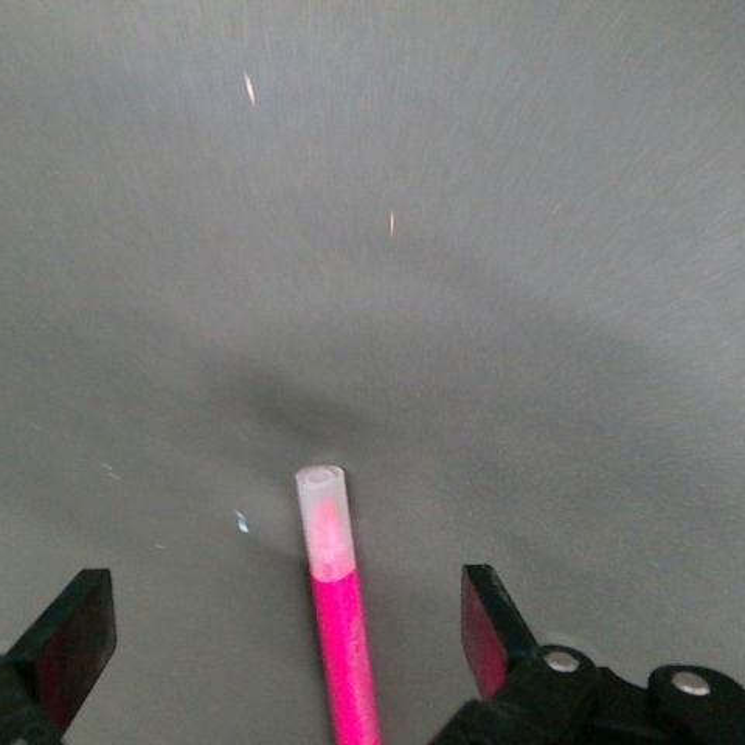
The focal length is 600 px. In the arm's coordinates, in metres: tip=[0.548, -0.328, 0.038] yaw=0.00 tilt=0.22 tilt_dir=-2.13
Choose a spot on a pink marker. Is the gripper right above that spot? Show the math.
Pink marker: at (339, 613)
Spot straight below the gripper: (308, 541)
Offset right in the picture ≈ 0.010 m
Offset up in the picture ≈ -0.027 m
Picture right, in the arm's axes = (cos(yaw), sin(yaw)) = (cos(0.00), sin(0.00)) = (1.000, 0.000)
Picture up, in the arm's axes = (-sin(yaw), cos(yaw)) = (0.000, 1.000)
Move = offset right × picture right + offset up × picture up = 0.010 × (1.000, 0.000) + (-0.027) × (0.000, 1.000) = (0.010, -0.027) m
Goal = tip + move = (0.548, -0.328) + (0.010, -0.027) = (0.558, -0.355) m
Distance to move = √(0.010² + (-0.027)²) = 0.029 m
Lined up (within 0.02 m)? 0.029 ≥ 0.02, so no
